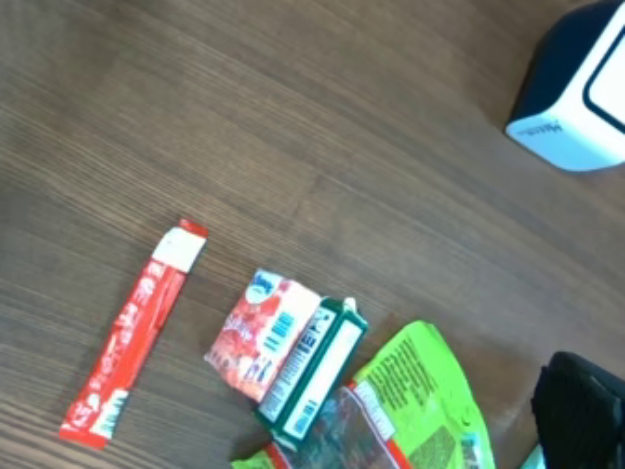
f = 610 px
Tool tip up/down in camera frame to the snack packet located at x=397, y=442:
Down
the snack packet located at x=397, y=442 L/R:
Right
TCP delta to the long red packet located at x=92, y=419:
Left 9.1 centimeters, then down 23.0 centimeters, then forward 19.7 centimeters
the snack packet located at x=397, y=442 camera range:
43.3 centimeters
